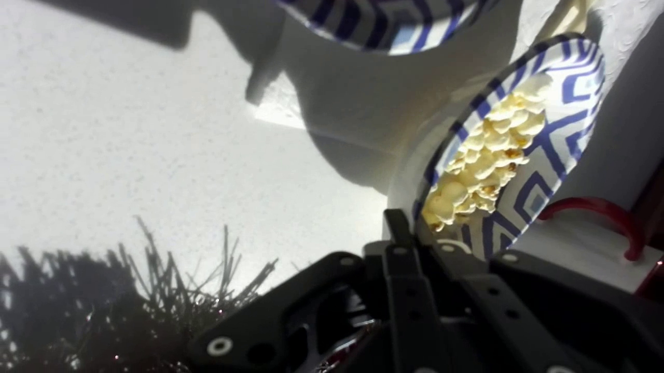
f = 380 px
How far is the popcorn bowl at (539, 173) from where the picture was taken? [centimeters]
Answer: That's 21.4cm.
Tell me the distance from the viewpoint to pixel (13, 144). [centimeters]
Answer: Maybe 9.7cm.
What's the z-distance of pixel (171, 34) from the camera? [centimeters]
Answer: Roughly 10.7cm.
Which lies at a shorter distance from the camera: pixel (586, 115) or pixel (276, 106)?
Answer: I'd say pixel (276, 106).
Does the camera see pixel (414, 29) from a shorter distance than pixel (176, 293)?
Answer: Yes.
